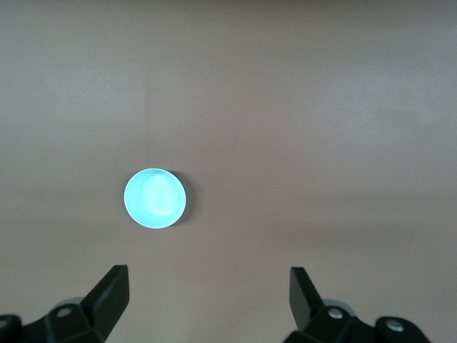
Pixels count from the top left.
would the blue bowl be more than 5.7 centimeters across
Write 1 for yes and 0 for no. 1
